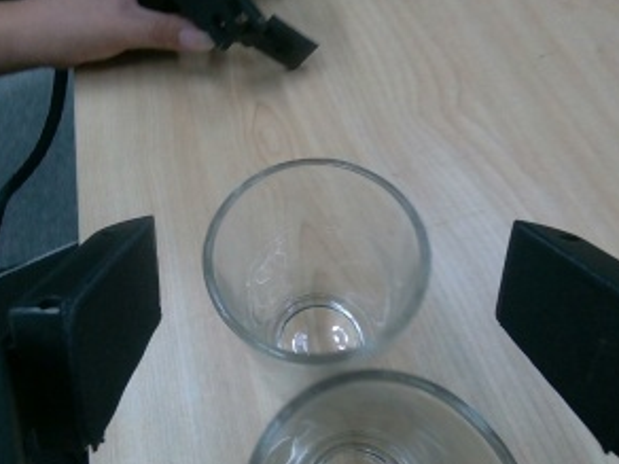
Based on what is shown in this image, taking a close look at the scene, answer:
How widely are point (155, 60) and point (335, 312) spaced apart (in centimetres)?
22.8

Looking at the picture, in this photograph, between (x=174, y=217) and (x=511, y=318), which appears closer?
(x=511, y=318)

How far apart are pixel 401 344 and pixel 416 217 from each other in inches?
4.25

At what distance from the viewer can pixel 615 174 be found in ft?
0.88

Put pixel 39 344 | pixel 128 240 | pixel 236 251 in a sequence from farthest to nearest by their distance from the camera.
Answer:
pixel 236 251 > pixel 128 240 > pixel 39 344

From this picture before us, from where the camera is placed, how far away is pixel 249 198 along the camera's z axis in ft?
0.47

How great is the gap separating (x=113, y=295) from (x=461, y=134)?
0.833 feet

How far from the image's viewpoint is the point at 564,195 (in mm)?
262

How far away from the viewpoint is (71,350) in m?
0.06

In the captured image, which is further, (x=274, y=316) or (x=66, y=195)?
(x=66, y=195)

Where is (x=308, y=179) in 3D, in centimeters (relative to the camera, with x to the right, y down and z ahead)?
(-0.1, -1.7, 14.8)

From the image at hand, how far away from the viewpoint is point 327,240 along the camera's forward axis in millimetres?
181

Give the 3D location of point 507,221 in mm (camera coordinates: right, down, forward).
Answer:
(107, -6, 256)

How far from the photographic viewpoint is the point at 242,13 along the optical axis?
264 mm

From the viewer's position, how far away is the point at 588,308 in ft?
0.26

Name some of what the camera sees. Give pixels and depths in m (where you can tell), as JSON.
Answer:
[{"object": "clear glass", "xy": [316, 257]}, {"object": "desk", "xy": [522, 98], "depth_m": 0.297}]

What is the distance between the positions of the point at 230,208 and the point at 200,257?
0.12m

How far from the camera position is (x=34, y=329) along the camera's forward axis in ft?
0.20
